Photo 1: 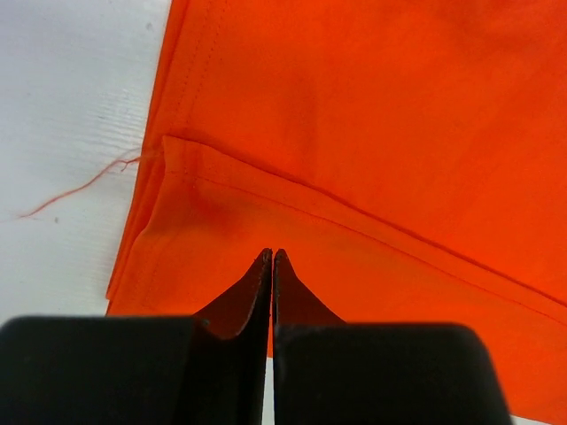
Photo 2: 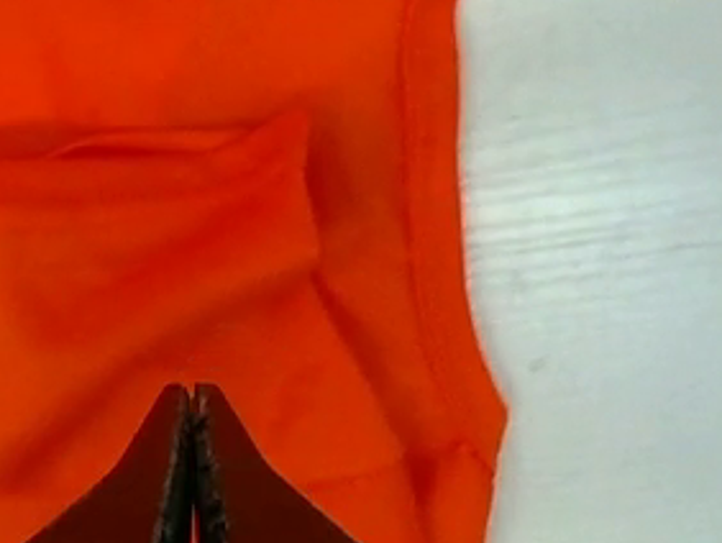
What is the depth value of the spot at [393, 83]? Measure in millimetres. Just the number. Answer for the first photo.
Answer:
171
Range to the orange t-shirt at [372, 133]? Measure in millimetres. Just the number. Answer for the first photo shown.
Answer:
181
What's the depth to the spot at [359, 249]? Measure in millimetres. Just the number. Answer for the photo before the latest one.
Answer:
210
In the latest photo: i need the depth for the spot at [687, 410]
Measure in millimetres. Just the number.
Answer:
278
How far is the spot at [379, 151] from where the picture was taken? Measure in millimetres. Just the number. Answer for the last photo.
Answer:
252
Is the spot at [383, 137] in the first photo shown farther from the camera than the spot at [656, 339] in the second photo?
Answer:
no
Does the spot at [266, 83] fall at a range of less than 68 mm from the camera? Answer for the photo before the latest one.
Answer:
no
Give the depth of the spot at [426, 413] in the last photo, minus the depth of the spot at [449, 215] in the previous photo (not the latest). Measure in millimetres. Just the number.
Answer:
61
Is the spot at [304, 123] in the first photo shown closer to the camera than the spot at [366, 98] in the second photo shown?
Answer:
yes
